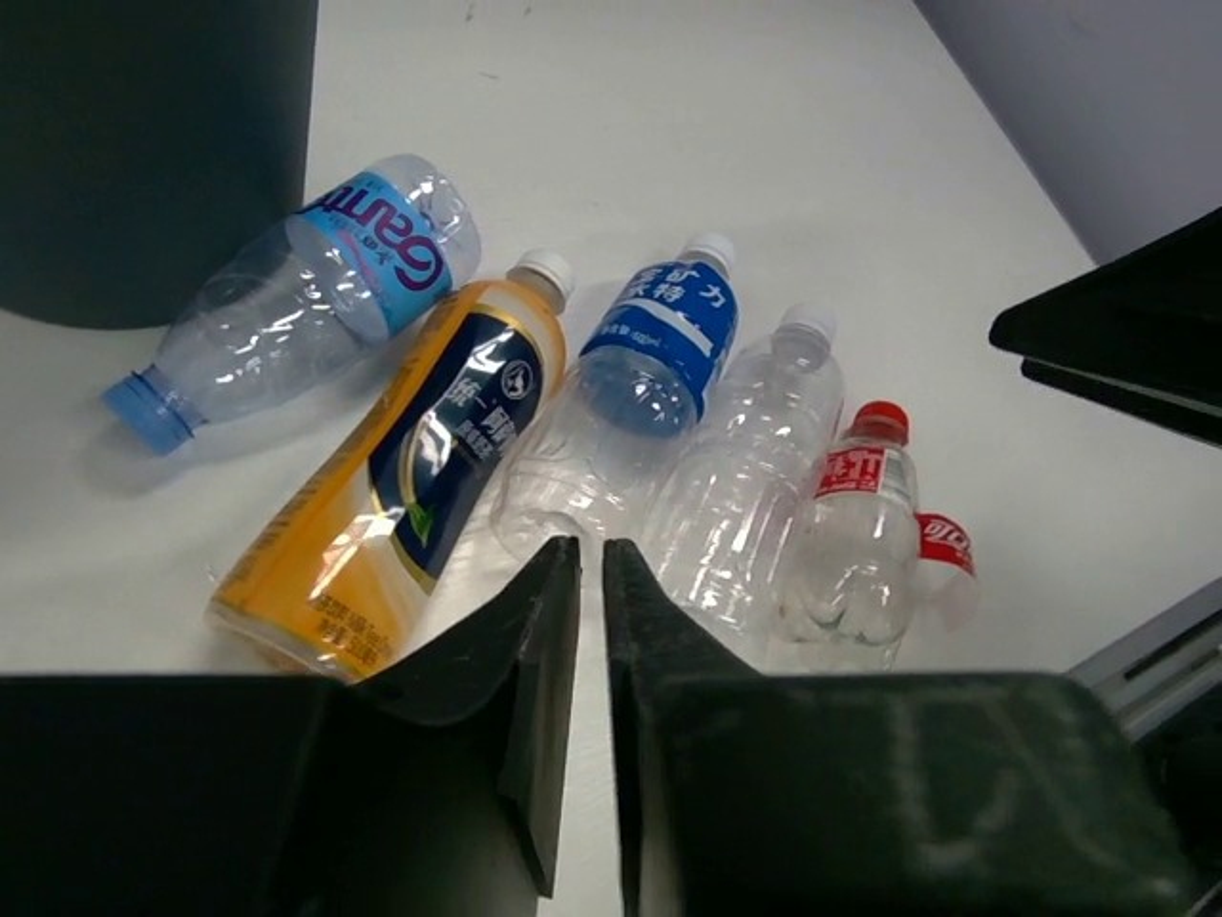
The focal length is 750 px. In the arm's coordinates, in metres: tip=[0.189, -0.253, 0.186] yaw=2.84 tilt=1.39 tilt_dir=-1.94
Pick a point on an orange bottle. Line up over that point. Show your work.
Orange bottle: pixel (413, 469)
Where the gripper would land: (451, 709)
Error right in the image ≈ -0.030 m
Error up in the image ≈ 0.072 m
Image right, in the arm's axes = (cos(yaw), sin(yaw)) = (cos(2.84), sin(2.84)) = (-0.955, 0.297)
Image up, in the arm's axes = (-sin(yaw), cos(yaw)) = (-0.297, -0.955)
Move = error right × image right + error up × image up = -0.030 × (-0.955, 0.297) + 0.072 × (-0.297, -0.955) = (0.007, -0.078) m
New position = tip + move = (0.189, -0.253) + (0.007, -0.078) = (0.196, -0.331) m
Length of the move = √(0.007² + (-0.078)²) = 0.078 m
Lined up before moving (within 0.02 m)? 0.078 ≥ 0.02, so no
